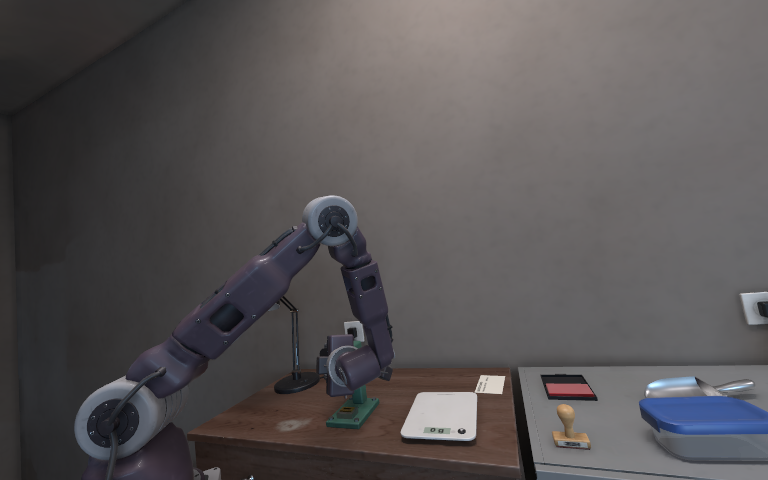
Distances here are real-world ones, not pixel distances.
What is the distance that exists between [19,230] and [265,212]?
246.2 centimetres

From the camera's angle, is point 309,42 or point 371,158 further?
point 309,42

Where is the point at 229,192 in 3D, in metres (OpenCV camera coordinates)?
(-0.795, -0.244, 1.511)

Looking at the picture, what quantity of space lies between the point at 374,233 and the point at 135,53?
2.000 meters

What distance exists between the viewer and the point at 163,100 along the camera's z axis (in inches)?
67.96

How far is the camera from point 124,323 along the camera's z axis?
1.791 m

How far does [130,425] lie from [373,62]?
1339 mm

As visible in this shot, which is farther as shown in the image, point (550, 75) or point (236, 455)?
point (550, 75)

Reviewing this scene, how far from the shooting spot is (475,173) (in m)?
1.072

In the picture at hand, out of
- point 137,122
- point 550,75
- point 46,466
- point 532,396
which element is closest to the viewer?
point 532,396

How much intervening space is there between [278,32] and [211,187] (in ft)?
2.769

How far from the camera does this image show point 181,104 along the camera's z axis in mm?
1668

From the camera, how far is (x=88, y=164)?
6.529ft

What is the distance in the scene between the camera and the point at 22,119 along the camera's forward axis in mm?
2354

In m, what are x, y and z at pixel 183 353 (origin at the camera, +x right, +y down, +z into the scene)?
(-0.245, 0.139, 0.359)

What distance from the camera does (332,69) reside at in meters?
1.310

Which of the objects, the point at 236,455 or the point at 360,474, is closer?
the point at 360,474

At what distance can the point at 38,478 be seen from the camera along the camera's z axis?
2.090 m

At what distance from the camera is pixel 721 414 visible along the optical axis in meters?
0.514

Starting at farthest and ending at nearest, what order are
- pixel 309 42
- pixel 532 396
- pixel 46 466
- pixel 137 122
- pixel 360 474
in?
1. pixel 46 466
2. pixel 137 122
3. pixel 309 42
4. pixel 532 396
5. pixel 360 474

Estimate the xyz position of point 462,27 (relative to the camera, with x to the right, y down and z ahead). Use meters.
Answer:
(0.296, -0.800, 1.107)

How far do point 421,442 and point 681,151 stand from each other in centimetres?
108.4

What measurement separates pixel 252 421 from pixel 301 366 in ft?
1.458
